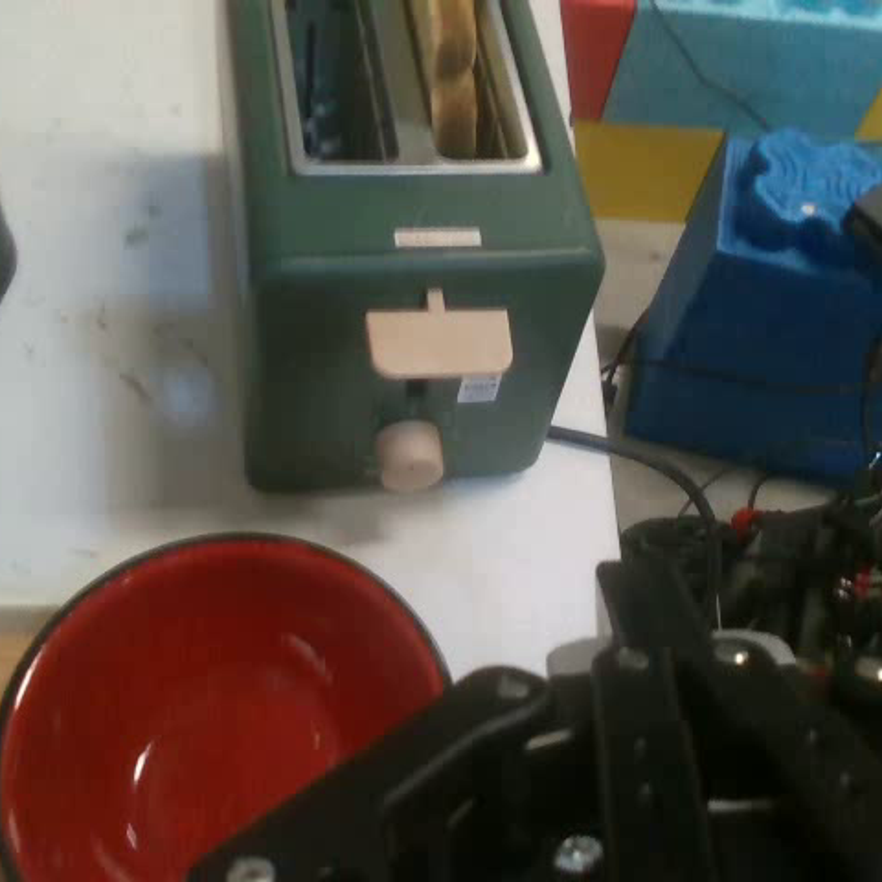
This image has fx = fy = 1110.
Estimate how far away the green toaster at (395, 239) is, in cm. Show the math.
True span ~ 12.5 cm
Opposite edges: (240, 250), (594, 227)
Span in the image = sqrt((594 - 240)**2 + (250 - 227)**2) = 355 px
Depth = focal length * true span / span in the image = 1110 * 12.5 / 355 = 39.1 cm
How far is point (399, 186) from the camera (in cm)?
39.3
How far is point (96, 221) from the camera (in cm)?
57.2
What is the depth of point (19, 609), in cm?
44.0
